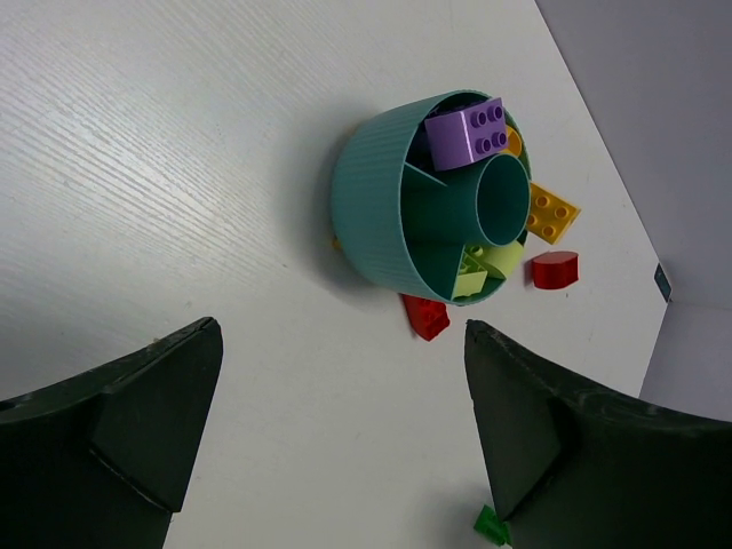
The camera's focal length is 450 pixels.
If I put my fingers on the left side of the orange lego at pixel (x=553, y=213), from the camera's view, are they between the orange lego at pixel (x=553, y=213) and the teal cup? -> yes
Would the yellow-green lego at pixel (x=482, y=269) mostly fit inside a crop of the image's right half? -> yes
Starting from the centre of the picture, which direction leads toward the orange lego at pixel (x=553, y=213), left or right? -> right
